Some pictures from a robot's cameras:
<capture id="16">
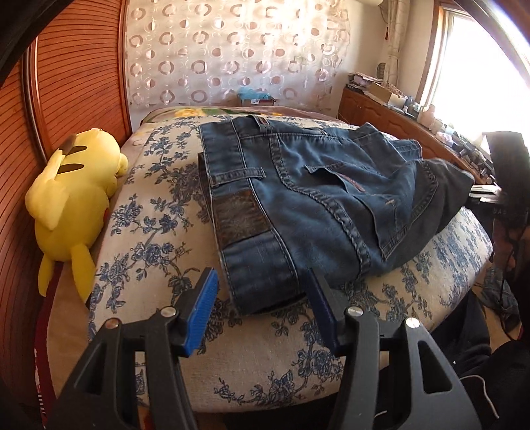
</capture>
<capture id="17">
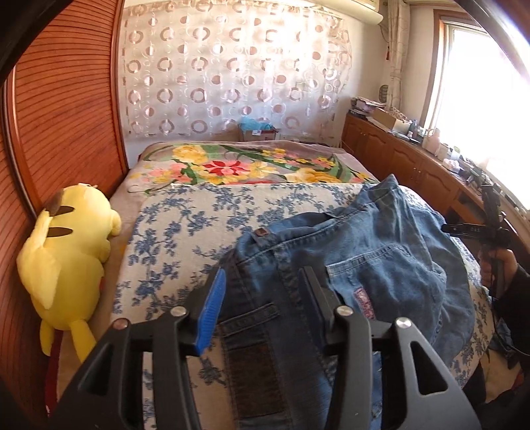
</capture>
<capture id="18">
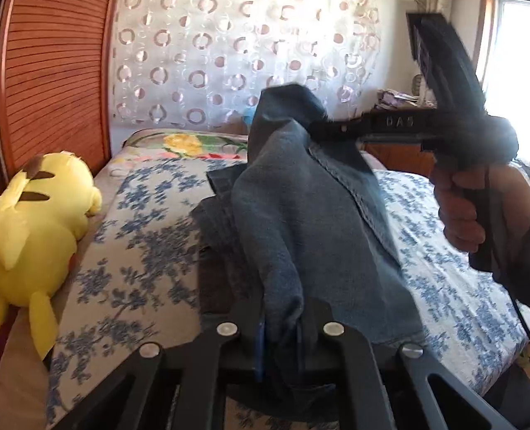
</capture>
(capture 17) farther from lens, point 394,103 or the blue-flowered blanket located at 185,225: Point 394,103.
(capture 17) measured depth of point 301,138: 203.0 centimetres.
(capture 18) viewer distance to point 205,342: 7.0 centimetres.
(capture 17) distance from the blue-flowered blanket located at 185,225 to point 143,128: 192.5 centimetres.
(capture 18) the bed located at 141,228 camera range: 27.7 centimetres.
